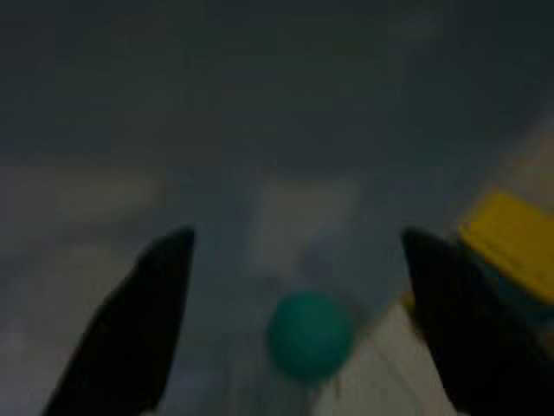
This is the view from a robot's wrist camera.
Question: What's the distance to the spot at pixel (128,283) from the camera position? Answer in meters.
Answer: approx. 0.082 m

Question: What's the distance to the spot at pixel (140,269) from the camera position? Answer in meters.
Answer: approx. 0.085 m

